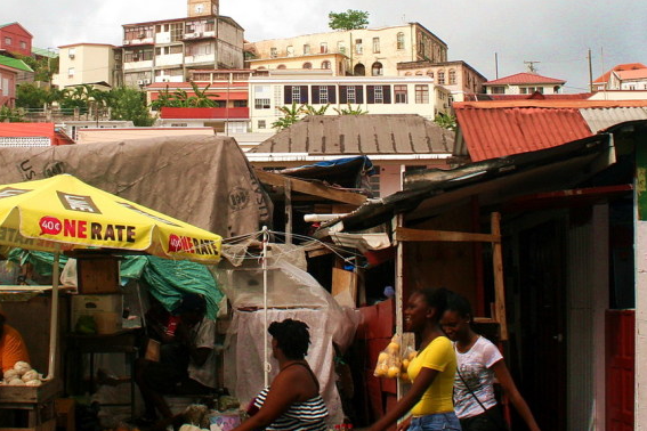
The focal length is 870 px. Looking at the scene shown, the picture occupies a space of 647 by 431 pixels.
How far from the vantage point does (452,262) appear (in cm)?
799

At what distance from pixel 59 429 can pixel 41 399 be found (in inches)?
58.1

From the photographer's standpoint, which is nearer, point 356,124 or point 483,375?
point 483,375

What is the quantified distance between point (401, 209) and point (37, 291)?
3.73 meters

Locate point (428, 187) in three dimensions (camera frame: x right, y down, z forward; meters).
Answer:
(0.82, -0.22, 6.69)

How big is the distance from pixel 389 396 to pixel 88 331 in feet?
10.0

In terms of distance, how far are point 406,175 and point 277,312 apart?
6.70ft

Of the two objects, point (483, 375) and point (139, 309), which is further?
point (139, 309)

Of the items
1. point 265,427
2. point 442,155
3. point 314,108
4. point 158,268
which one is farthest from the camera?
point 314,108

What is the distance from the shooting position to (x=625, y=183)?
8.04m

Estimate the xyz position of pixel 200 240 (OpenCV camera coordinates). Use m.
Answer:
(-1.11, 0.22, 7.87)

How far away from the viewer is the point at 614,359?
7.70 metres

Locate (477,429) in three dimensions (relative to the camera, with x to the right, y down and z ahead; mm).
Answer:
(1022, 1414, 5778)

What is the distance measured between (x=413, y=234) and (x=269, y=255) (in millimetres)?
2367

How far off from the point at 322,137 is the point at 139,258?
1204 centimetres

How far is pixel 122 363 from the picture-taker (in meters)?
9.55

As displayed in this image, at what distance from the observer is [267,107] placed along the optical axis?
64637mm

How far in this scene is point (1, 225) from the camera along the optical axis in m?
6.49

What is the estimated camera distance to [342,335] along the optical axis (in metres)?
8.29

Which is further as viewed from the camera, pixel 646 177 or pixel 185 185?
pixel 185 185

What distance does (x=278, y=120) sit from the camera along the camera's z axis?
61.2 m

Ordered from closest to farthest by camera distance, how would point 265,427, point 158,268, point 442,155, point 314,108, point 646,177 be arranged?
point 265,427 → point 646,177 → point 158,268 → point 442,155 → point 314,108

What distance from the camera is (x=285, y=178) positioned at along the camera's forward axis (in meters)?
11.6
